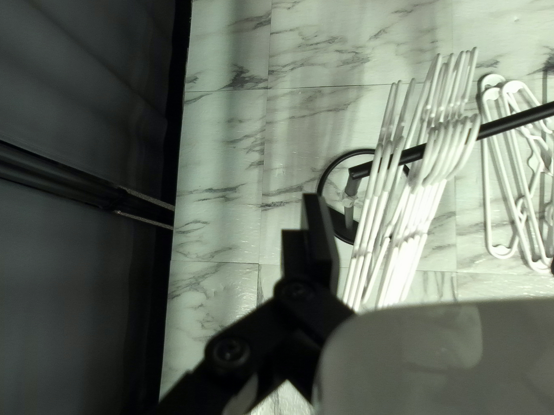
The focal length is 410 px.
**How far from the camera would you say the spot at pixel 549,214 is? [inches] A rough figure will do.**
Roughly 25 inches.

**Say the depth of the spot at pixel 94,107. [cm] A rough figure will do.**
Roughly 69 centimeters from the viewpoint.

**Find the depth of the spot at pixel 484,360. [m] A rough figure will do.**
I'd estimate 0.07 meters.

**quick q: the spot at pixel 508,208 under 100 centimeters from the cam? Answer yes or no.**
yes

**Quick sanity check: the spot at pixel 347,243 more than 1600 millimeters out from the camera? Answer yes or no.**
no

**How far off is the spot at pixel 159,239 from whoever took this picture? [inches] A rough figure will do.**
Maybe 35 inches.

